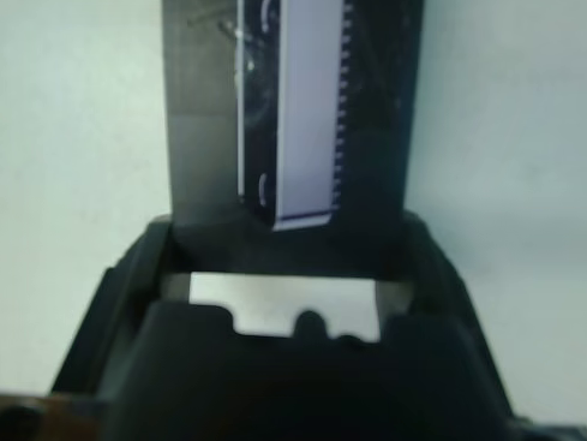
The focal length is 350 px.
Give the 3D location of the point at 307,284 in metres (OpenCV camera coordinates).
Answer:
(0.006, 0.025, 0.138)

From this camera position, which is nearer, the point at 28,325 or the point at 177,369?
the point at 177,369

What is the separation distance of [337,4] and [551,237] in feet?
0.360

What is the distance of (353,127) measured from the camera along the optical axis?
0.283 feet

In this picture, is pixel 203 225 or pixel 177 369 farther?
pixel 203 225

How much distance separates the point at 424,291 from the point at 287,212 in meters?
0.037

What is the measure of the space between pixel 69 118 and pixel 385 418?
0.478ft

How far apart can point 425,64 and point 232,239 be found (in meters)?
0.088

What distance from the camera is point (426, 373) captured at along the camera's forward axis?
5.0 centimetres

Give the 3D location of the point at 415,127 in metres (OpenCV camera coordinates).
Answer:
(0.042, -0.032, 0.126)

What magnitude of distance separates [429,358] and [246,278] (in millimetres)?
95

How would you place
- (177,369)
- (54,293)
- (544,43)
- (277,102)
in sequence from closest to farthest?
(177,369), (277,102), (544,43), (54,293)

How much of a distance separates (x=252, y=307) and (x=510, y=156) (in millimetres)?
108

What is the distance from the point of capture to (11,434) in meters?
0.048

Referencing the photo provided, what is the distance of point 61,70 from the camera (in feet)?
0.428

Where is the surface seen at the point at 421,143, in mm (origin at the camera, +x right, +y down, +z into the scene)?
(45, -27, 127)

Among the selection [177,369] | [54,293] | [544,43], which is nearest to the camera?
[177,369]

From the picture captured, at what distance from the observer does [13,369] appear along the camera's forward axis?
0.498 feet

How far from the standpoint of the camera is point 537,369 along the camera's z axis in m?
0.137

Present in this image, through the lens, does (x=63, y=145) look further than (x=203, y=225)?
Yes

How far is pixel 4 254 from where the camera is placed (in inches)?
5.64

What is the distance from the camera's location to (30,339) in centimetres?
14.9

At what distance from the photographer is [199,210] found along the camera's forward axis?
91mm
